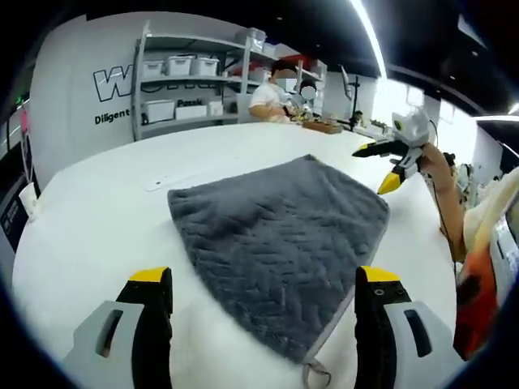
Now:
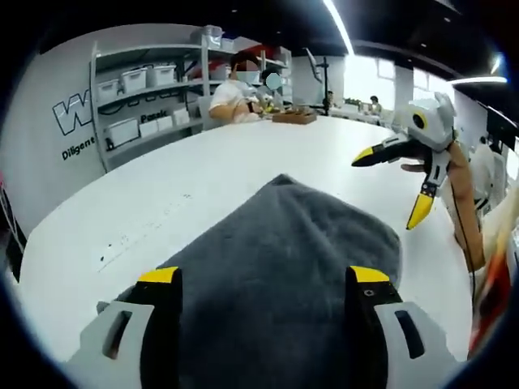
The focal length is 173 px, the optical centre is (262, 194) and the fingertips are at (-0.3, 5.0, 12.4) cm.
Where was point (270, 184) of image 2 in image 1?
[298, 159]
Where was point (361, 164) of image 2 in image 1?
[359, 155]
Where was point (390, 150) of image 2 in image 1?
[380, 147]
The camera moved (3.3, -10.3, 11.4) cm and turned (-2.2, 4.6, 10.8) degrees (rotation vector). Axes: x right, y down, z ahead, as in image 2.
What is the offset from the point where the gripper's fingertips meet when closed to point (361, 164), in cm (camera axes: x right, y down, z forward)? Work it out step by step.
In image 1: (359, 155)
Lens distortion: too large to triangulate
Estimated depth: about 26.3 cm
Right of the camera: about 17.2 cm
Down from the camera: about -5.2 cm
From the fingertips = (right, down, depth) - fingertips = (17.2, -5.2, 26.3) - (-0.3, 5.0, 12.4) = (17.5, -10.2, 13.9) cm
Would closing now pinch that exact spot? no
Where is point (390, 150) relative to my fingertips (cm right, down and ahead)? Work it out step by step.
In image 1: (380, 147)
Lens distortion: too large to triangulate
Estimated depth: about 22.2 cm
Right of the camera: about 21.2 cm
Down from the camera: about -7.4 cm
From the fingertips = (right, down, depth) - fingertips = (21.2, -7.4, 22.2) - (-0.3, 5.0, 12.4) = (21.5, -12.4, 9.8) cm
Would closing now pinch that exact spot? no
